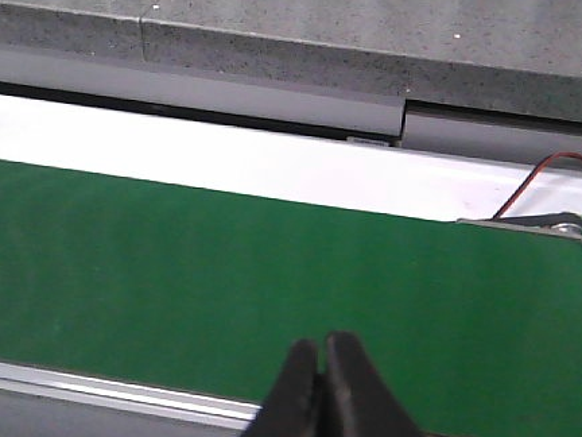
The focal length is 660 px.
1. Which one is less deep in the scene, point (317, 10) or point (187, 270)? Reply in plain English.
Point (187, 270) sits closer.
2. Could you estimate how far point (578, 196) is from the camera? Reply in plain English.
Close to 53.6 centimeters.
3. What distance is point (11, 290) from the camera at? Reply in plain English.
I'd estimate 34.8 centimeters.
